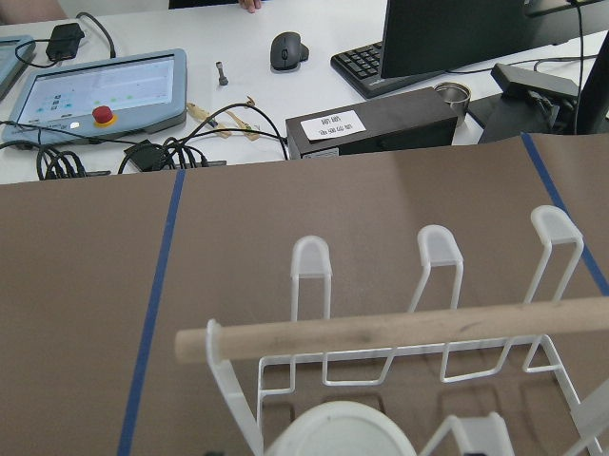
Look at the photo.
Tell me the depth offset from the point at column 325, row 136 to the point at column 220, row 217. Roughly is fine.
-13 centimeters

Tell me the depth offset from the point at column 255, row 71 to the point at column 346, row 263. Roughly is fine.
-42 centimeters

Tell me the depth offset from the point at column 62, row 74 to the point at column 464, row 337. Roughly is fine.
-64 centimeters

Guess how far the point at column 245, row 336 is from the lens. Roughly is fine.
18 centimeters

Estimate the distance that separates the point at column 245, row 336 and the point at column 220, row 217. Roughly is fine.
30 centimeters

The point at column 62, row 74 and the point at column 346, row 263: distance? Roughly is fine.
71 centimeters

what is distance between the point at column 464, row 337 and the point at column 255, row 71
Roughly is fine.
76 centimeters

